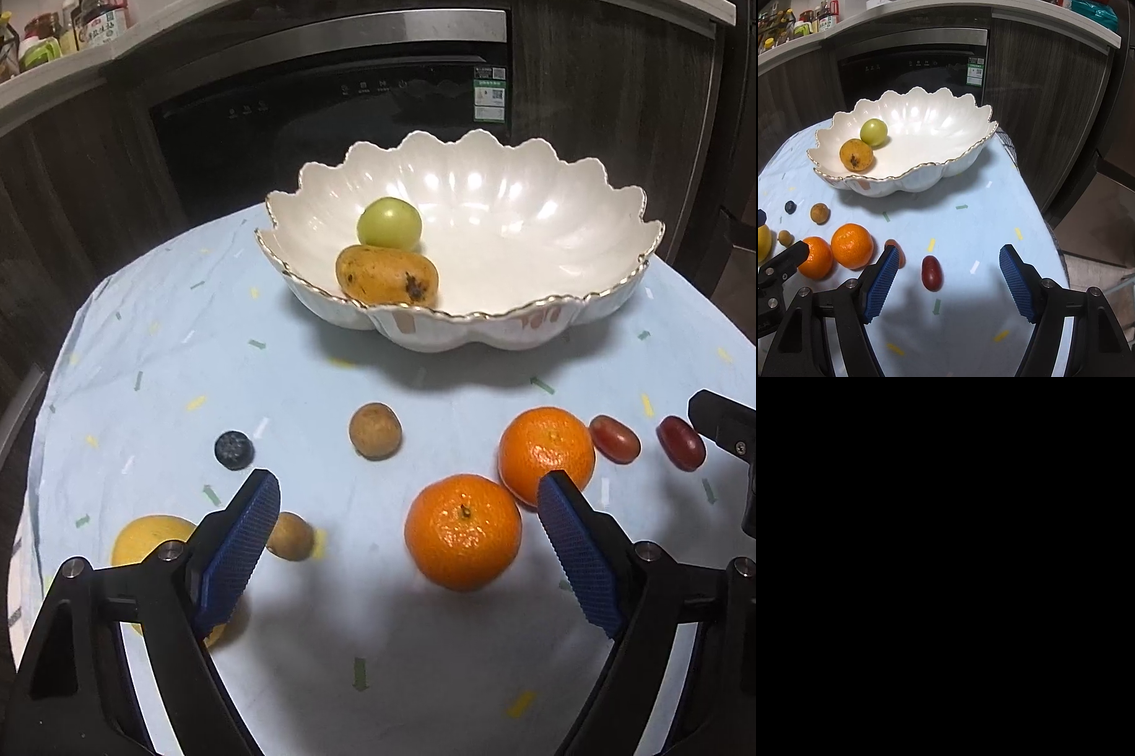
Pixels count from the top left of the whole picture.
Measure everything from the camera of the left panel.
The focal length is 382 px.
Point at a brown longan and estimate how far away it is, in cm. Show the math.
Position in the image: (374, 429)
Edges: (361, 406), (389, 458)
Apparent size = √((389 − 361)² + (458 − 406)²) = 59 px
Physical size ≈ 2.8 cm
Depth = focal length × physical size / apparent size = 382 × 2.8 / 59 = 18.1 cm
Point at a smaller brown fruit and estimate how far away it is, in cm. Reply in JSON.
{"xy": [289, 535], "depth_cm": 14.7}
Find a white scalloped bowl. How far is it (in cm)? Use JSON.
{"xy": [535, 322], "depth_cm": 16.2}
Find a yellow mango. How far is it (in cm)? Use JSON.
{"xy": [386, 274], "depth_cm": 21.8}
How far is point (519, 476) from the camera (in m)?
0.149
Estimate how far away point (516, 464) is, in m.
0.151
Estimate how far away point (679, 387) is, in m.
0.192
